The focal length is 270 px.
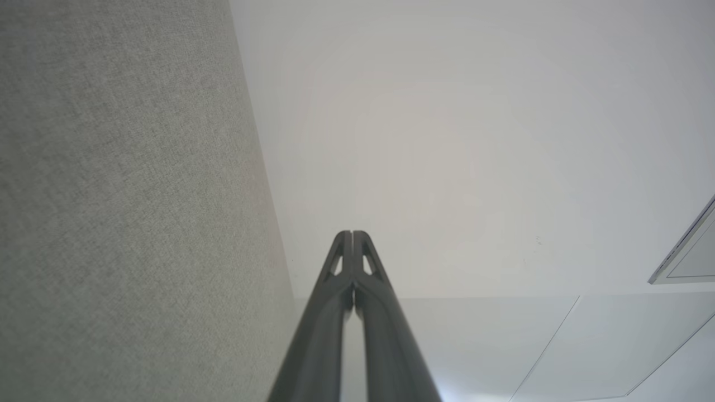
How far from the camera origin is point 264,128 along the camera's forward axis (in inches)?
21.92

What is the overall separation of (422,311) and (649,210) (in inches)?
25.18

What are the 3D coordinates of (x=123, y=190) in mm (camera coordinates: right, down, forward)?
(-135, -11, 149)

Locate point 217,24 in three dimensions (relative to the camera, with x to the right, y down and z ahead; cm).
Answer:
(-14.3, -18.4, 26.1)

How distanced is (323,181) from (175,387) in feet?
1.539

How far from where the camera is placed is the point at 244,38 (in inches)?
18.69

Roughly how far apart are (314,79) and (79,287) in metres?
0.477

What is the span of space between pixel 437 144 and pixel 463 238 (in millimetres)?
258

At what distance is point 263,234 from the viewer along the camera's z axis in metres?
0.366

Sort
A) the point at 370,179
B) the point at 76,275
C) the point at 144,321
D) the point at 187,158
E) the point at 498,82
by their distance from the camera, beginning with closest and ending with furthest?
the point at 76,275 → the point at 144,321 → the point at 187,158 → the point at 498,82 → the point at 370,179

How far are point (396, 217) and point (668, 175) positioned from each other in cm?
58.7

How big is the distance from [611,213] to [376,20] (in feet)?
2.165

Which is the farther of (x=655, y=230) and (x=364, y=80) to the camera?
(x=655, y=230)

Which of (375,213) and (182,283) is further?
(375,213)

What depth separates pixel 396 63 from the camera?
1.594 ft

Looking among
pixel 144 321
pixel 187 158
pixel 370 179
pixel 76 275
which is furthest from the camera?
pixel 370 179

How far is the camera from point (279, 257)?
1.433 feet

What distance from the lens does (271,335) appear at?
14.90 inches

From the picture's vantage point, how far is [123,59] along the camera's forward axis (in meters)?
0.150

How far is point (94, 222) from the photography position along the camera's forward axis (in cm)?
13.2

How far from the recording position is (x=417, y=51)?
475mm

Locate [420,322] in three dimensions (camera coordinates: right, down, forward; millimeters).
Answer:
(204, 386, 934)

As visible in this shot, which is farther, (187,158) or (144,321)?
(187,158)
